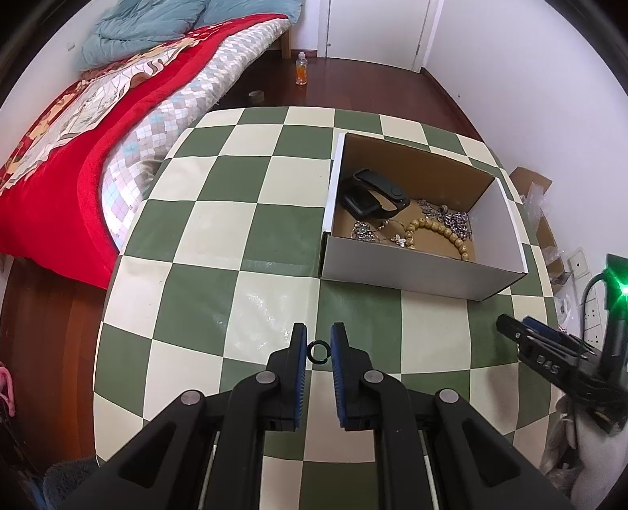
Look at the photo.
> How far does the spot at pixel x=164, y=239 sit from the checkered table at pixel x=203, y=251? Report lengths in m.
0.057 m
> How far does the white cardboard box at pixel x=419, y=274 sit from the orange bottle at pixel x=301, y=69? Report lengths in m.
1.590 m
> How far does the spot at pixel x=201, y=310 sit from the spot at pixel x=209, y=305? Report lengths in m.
0.009 m
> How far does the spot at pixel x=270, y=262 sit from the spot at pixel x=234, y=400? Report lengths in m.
0.172 m
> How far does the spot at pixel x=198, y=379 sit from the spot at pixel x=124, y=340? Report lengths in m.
0.094 m
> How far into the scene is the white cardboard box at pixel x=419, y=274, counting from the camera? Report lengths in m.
0.184 m
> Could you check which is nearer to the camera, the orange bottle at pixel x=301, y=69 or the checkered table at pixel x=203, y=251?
The checkered table
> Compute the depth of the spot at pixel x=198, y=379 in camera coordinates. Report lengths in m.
0.173 m
